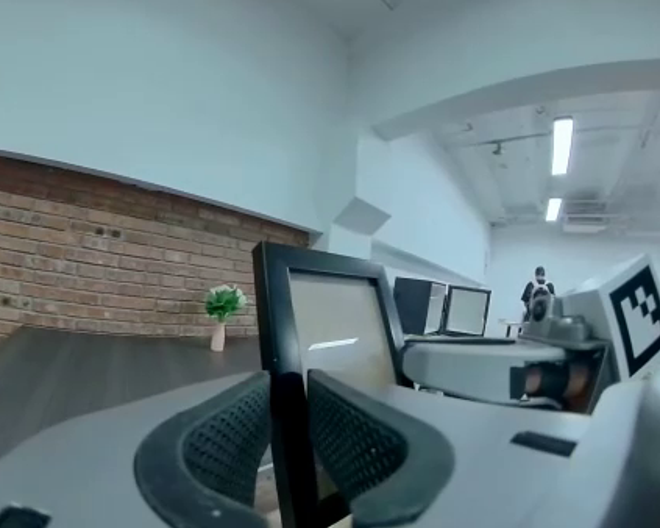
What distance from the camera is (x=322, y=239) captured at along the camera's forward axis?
141.8 centimetres

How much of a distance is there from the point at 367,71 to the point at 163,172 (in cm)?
155.4

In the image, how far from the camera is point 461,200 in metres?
3.395

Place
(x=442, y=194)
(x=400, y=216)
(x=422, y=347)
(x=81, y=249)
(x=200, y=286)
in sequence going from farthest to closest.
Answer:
(x=442, y=194) → (x=400, y=216) → (x=200, y=286) → (x=81, y=249) → (x=422, y=347)

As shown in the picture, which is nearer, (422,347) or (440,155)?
(422,347)

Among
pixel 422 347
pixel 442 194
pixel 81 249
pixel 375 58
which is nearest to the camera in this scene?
pixel 422 347

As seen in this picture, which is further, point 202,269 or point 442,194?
point 442,194

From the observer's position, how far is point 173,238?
0.926 m

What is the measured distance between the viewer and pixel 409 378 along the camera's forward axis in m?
0.141

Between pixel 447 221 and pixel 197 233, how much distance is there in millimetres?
2907

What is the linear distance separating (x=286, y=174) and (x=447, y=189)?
8.327 feet

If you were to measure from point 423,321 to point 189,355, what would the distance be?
1.783 m

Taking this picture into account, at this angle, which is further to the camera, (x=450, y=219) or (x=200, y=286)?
(x=450, y=219)

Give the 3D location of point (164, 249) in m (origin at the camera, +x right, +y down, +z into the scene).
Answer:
(-0.739, -0.068, 0.898)

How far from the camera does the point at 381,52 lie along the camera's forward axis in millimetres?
1357

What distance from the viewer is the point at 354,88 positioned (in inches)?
59.29

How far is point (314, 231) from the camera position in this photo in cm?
139.9

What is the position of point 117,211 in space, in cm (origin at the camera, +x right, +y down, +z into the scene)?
(-88.4, -22.7, 73.9)

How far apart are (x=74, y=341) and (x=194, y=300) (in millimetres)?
558

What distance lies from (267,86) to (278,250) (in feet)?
4.553

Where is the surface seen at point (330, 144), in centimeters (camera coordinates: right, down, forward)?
(1.7, -76.2, 142.0)

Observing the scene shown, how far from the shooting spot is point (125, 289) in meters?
0.779

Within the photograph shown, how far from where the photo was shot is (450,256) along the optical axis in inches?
119.19
